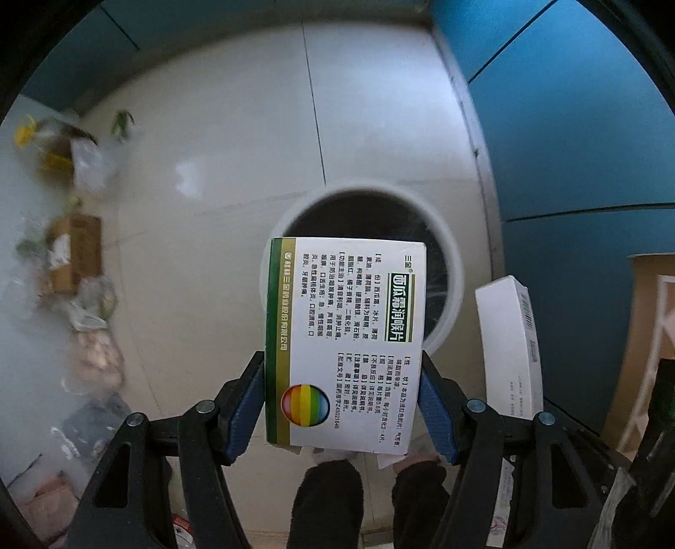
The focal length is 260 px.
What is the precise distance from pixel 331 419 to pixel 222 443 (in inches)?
1.97

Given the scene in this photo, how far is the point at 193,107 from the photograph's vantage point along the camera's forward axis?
1.572ft

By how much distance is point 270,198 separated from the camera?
528 millimetres

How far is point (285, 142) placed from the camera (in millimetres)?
513

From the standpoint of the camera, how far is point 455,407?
0.067 m

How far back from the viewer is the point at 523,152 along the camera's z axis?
33.2 centimetres

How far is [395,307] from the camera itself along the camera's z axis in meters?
0.095

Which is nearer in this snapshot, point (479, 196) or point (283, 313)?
point (283, 313)

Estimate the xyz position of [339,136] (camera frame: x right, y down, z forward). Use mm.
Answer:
(1, -338, 518)

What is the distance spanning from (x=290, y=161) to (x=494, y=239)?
19.79 inches

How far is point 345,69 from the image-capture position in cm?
49.1

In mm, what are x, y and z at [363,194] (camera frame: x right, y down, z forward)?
(31, -115, 312)

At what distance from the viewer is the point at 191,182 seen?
1.672 feet

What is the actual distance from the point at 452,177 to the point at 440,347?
421 millimetres

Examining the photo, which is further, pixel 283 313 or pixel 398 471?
pixel 398 471

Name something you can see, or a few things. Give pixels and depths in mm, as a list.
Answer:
- medicine box (344, 338): 92 mm
- bin (449, 253): 302 mm

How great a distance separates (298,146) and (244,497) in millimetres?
1097

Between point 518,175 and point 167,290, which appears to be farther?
point 167,290
